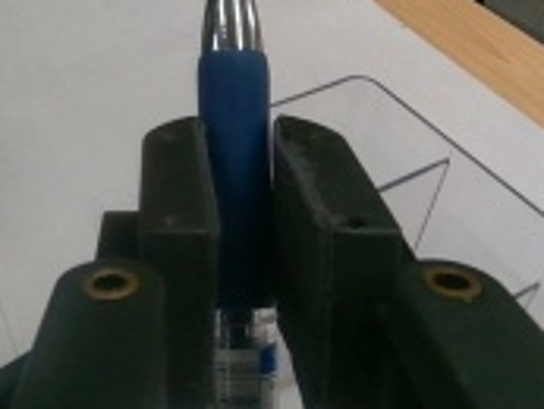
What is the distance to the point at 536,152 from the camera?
372 mm

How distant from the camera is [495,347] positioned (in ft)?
0.218

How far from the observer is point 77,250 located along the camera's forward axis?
0.963 ft

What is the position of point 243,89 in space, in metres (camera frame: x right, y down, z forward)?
(-0.004, -0.016, 0.093)

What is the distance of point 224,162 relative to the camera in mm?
95

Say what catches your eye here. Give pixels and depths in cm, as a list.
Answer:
- blue pen (231,114): 9.4 cm

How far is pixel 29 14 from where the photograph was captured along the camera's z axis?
41.2 centimetres

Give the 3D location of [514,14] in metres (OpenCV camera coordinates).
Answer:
(0.583, -0.467, 1.719)

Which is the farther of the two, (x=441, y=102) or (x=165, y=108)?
(x=441, y=102)

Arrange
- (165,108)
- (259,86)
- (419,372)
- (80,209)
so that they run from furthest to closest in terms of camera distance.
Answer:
1. (165,108)
2. (80,209)
3. (259,86)
4. (419,372)

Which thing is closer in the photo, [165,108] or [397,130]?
[397,130]

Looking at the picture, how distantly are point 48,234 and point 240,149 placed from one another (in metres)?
0.225

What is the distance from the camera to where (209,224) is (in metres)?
0.076

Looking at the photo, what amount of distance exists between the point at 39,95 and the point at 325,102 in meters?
0.199

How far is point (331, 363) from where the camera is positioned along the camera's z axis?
81mm

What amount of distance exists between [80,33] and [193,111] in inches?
3.98

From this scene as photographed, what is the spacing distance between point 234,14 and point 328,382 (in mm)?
50

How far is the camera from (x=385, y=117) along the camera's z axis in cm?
22.5
